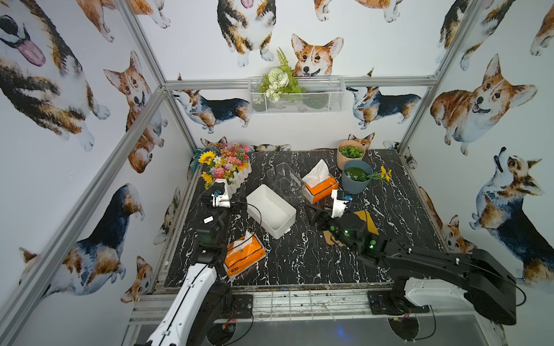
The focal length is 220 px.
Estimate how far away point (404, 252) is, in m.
0.544
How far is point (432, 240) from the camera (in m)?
0.904
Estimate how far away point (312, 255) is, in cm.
86.9
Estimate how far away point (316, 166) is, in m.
1.020
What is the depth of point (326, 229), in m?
0.686
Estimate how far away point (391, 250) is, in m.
0.564
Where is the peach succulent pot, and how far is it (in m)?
(347, 150), 1.068 m
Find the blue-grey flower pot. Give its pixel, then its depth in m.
(356, 175), 1.037 m
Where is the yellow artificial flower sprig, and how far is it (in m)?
(384, 174), 0.934 m
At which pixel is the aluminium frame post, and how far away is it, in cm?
(413, 130), 113.9 cm
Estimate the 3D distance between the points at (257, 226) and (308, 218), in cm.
32.9
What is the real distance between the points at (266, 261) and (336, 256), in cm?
27.9
